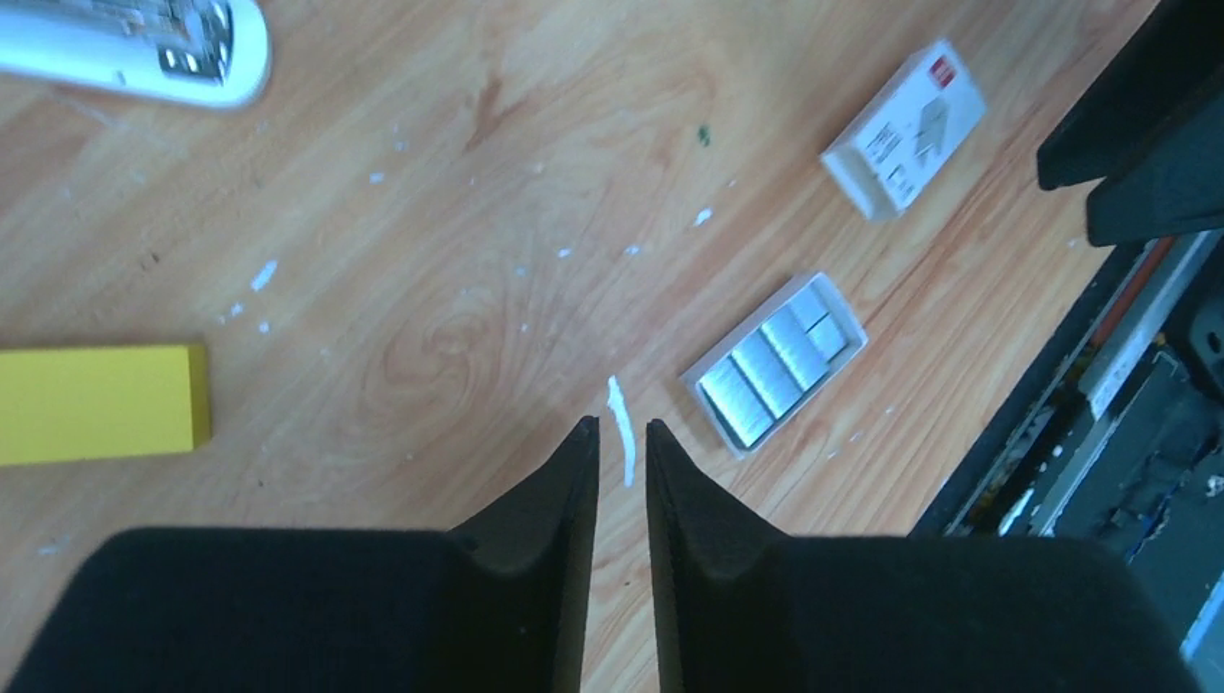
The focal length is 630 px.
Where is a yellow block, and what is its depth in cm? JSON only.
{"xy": [95, 403], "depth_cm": 13.8}
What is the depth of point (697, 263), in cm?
19.7
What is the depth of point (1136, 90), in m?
0.156
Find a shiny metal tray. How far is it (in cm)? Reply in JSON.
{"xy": [771, 364], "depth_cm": 19.1}
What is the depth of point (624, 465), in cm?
19.1
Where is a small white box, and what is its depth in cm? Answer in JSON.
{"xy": [894, 145], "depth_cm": 19.9}
